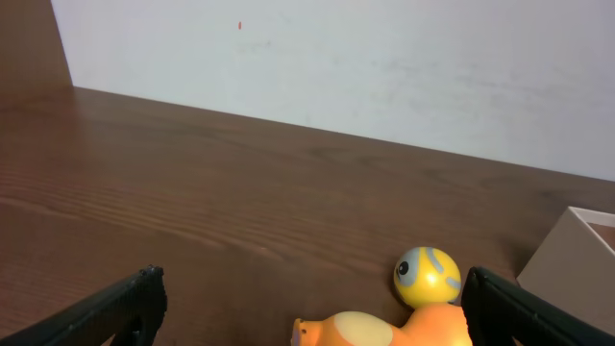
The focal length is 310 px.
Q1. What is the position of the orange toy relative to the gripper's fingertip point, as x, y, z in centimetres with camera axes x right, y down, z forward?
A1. (8.0, 7.3, 12.3)

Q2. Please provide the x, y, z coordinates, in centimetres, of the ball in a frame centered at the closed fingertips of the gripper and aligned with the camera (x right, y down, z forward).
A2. (10.0, 5.2, 16.8)

